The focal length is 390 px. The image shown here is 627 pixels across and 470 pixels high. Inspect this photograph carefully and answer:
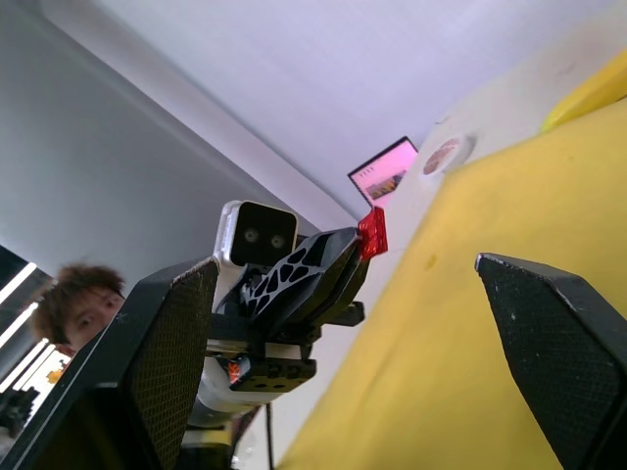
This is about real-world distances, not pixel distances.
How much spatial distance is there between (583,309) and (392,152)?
0.982 m

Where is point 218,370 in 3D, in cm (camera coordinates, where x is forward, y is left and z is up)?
(19.5, 4.8, -7.0)

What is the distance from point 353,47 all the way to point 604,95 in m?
0.668

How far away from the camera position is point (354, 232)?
0.141 metres

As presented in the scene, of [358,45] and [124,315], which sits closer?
[124,315]

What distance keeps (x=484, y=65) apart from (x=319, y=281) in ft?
2.624

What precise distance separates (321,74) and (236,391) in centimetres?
100.3

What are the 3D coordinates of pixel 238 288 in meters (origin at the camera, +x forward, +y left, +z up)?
(0.204, 0.040, -0.029)

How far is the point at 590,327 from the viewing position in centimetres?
6.3

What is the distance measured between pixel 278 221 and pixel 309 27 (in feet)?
2.816

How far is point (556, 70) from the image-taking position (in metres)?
0.522

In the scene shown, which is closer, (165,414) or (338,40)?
(165,414)

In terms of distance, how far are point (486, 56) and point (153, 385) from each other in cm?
87.8

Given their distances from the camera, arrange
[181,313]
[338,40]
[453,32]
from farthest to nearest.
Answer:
[338,40], [453,32], [181,313]

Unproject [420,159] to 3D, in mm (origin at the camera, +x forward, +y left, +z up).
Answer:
(729, -201, 139)

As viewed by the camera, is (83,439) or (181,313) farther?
(181,313)

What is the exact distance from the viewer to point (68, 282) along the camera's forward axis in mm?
864

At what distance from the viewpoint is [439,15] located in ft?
2.467

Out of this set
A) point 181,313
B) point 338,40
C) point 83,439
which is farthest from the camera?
point 338,40

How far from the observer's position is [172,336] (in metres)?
0.072

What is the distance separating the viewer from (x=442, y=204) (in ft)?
1.677

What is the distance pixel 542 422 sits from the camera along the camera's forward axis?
3.01 inches

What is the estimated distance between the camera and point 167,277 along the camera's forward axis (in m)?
0.077
